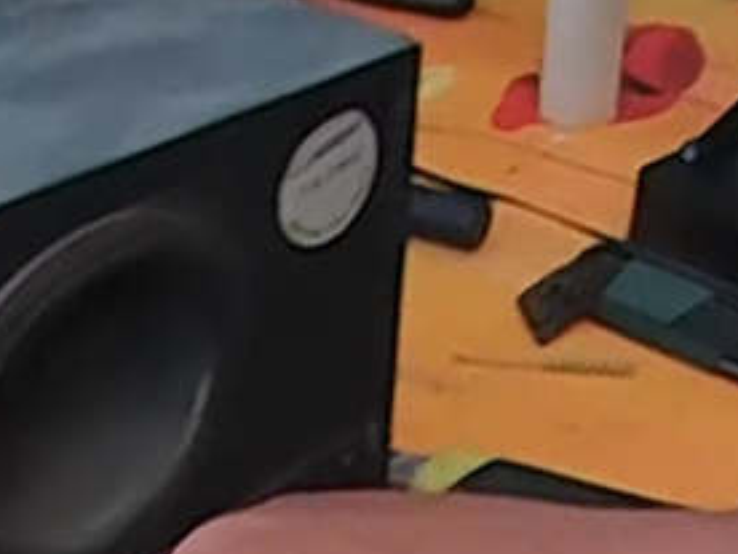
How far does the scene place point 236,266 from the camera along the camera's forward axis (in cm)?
29.1

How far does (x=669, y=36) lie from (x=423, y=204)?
31.1 cm

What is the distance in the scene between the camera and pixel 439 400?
0.622 metres

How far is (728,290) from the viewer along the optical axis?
0.637m

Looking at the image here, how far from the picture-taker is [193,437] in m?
0.298

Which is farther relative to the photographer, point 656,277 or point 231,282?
point 656,277

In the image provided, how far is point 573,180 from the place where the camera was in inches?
29.86

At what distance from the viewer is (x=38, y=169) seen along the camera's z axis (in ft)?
0.820

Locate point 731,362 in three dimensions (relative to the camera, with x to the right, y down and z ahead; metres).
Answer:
(0.142, 0.034, 0.620)

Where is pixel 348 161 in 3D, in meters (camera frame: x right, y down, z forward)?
(-0.004, -0.022, 0.311)

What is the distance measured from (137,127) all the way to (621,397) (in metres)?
0.374

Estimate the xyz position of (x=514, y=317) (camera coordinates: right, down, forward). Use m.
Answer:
(0.059, 0.016, 0.648)

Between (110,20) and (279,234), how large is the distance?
0.054 m

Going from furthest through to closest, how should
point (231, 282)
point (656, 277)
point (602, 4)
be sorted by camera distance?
point (602, 4), point (656, 277), point (231, 282)

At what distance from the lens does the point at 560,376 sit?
62.1 cm

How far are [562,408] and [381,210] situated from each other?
29.3cm

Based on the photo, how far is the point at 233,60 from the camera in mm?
295

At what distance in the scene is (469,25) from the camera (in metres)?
0.945

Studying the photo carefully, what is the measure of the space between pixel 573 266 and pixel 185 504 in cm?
38.6

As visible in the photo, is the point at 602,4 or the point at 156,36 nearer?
the point at 156,36

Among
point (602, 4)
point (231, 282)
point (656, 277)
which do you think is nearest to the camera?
point (231, 282)

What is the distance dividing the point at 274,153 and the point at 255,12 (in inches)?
1.68
